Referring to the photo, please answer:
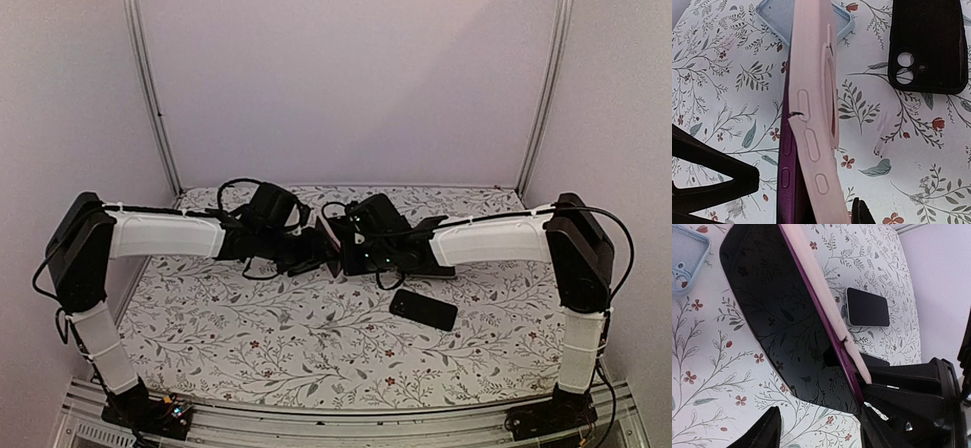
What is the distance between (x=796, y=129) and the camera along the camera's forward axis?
77mm

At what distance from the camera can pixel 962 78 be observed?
0.165m

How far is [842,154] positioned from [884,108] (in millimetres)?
57

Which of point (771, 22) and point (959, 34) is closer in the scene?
point (959, 34)

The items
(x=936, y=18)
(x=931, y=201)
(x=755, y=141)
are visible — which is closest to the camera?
(x=931, y=201)

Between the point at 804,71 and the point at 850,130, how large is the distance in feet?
0.416

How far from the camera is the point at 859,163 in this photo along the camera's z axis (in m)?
0.189

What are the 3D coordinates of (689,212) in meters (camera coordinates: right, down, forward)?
(-0.083, 0.064, 0.111)

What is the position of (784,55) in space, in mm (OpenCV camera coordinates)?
(-45, -68, 254)

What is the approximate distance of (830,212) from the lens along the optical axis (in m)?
0.069

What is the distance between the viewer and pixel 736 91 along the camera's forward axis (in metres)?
0.268

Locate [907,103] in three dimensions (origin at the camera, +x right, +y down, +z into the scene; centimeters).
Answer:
(7.7, -0.8, 18.6)

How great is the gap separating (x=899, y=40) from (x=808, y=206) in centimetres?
18.3

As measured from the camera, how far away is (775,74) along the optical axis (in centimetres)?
25.1

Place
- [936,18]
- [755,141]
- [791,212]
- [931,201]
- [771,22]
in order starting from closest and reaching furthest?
[791,212] < [931,201] < [936,18] < [755,141] < [771,22]

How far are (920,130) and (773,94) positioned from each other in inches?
6.33

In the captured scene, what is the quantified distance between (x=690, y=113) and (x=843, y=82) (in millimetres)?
241

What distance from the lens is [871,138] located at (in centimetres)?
19.1

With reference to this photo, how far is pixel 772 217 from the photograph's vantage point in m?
0.205

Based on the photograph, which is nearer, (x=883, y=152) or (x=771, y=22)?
(x=883, y=152)

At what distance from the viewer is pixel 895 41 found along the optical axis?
20.1cm

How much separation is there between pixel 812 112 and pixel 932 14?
0.634 ft

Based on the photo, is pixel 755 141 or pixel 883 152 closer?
pixel 883 152
